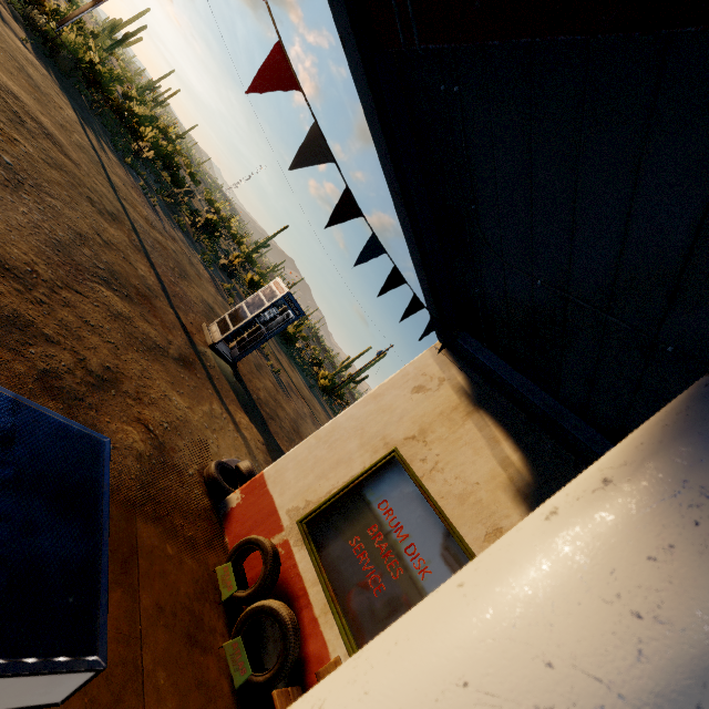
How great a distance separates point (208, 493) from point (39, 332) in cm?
291

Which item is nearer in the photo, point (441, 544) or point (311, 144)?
point (311, 144)

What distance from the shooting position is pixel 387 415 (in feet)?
16.2

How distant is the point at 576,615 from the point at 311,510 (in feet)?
15.0

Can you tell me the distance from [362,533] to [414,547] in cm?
64

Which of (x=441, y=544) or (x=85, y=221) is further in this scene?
(x=85, y=221)

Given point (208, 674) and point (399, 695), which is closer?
point (399, 695)

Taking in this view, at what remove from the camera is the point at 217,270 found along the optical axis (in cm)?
2227

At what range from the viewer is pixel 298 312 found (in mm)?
10641

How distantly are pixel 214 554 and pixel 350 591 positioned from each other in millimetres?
1756

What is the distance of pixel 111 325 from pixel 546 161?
6209 mm

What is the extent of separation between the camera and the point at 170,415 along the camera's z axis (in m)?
5.45

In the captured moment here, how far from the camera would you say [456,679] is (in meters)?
0.35

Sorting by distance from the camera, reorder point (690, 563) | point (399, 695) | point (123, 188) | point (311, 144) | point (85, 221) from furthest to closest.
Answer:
point (123, 188), point (85, 221), point (311, 144), point (399, 695), point (690, 563)

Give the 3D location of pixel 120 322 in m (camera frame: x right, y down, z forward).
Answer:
(-3.97, -0.54, 6.01)

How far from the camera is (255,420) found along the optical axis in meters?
9.29

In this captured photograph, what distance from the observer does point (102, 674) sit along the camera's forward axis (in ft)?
7.94

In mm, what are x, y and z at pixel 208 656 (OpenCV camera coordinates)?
(-1346, 2789, 3275)

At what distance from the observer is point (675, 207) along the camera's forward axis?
1.73 m

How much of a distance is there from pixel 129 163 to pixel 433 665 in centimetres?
2109

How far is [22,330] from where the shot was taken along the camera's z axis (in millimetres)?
3883

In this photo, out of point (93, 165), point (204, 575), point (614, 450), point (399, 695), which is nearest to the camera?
point (399, 695)

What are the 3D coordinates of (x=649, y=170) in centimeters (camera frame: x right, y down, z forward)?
(143, -89, 172)
